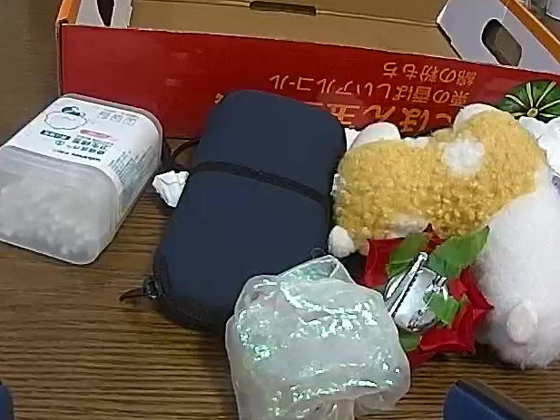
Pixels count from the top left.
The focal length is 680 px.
Toward the red cardboard box near (x=237, y=10), the navy pouch must move in the image in this vertical direction: up.
The depth of the red cardboard box near (x=237, y=10) relative to the navy pouch, from the camera's perspective: farther.
